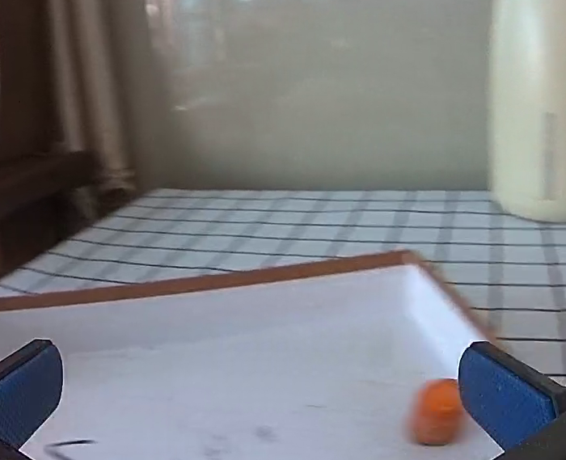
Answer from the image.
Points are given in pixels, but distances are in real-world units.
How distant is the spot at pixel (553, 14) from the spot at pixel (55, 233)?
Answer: 62 centimetres
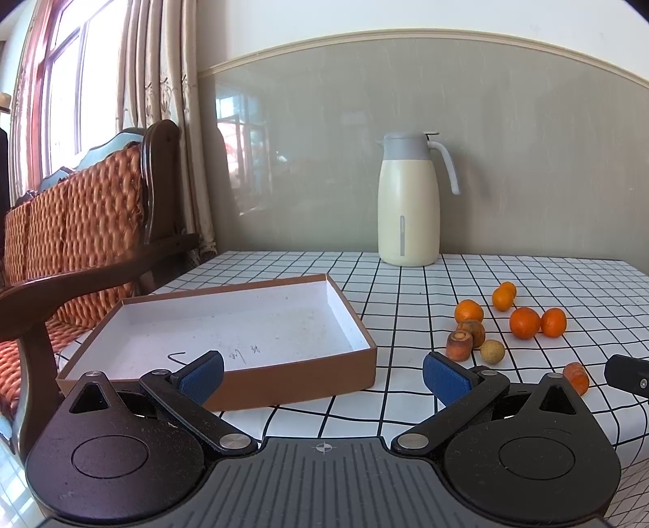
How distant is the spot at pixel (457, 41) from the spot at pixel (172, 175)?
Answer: 83 centimetres
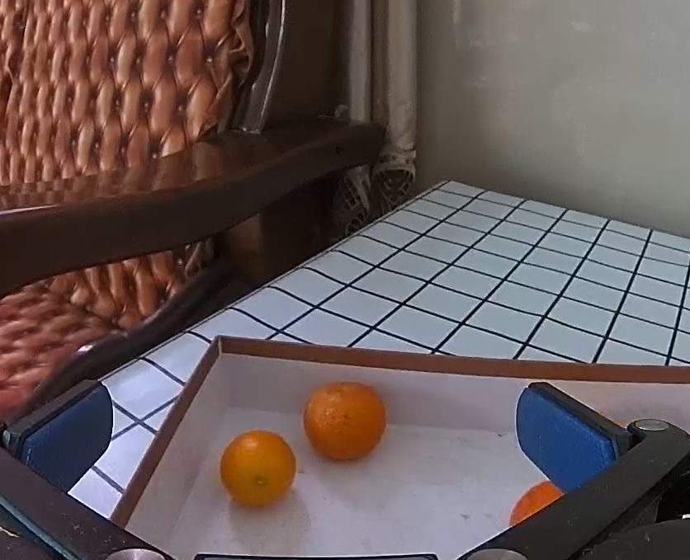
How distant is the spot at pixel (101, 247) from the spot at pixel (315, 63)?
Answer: 34 centimetres
